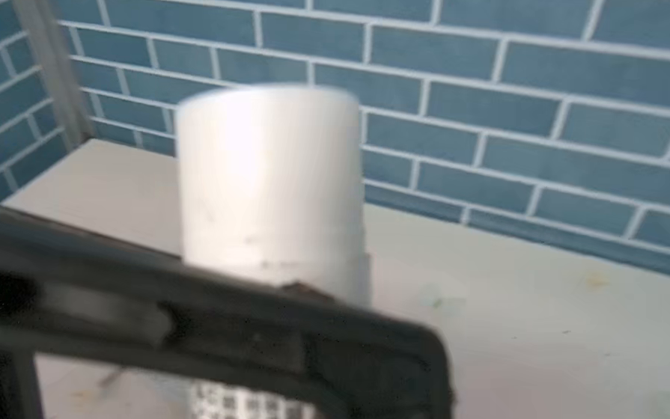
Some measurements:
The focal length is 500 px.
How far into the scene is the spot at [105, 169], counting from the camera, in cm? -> Approx. 65.9 cm
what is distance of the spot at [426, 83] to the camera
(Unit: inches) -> Approx. 21.2 in
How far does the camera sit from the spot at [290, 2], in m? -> Approx. 0.553 m
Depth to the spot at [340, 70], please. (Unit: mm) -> Approx. 567 mm
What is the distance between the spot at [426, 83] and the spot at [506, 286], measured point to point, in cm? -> Approx. 20.1 cm
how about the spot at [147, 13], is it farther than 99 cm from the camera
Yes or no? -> No
